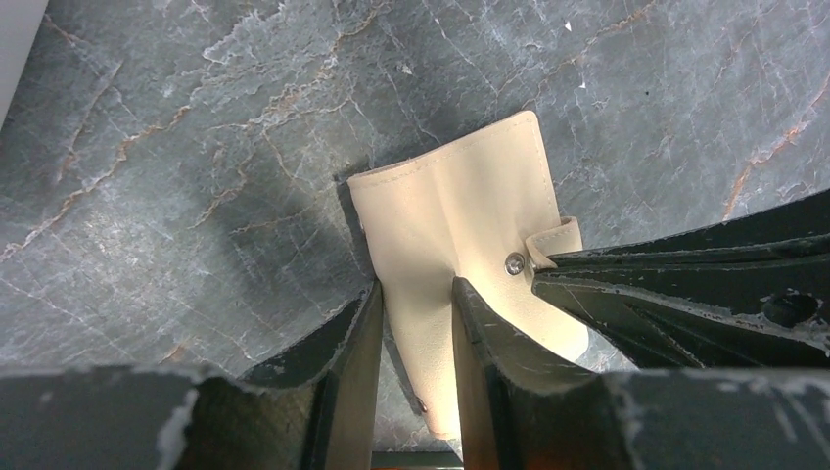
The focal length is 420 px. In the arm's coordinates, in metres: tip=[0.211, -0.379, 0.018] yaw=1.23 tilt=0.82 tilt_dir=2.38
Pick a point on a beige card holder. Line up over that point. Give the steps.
Beige card holder: pixel (456, 206)
Going straight down, the gripper lands at: (416, 289)
Error right in the image ≈ 0.016 m
Error up in the image ≈ 0.028 m
Image right, in the arm's axes = (cos(yaw), sin(yaw)) = (cos(1.23), sin(1.23)) = (0.334, 0.942)
Image up, in the arm's axes = (-sin(yaw), cos(yaw)) = (-0.942, 0.334)
Move = error right × image right + error up × image up = 0.016 × (0.334, 0.942) + 0.028 × (-0.942, 0.334) = (-0.021, 0.024) m
New position = tip + move = (0.211, -0.379) + (-0.021, 0.024) = (0.190, -0.355) m
Length of the move = √((-0.021)² + 0.024²) = 0.032 m
Lined up to begin with (within 0.02 m)? 0.032 ≥ 0.02, so no
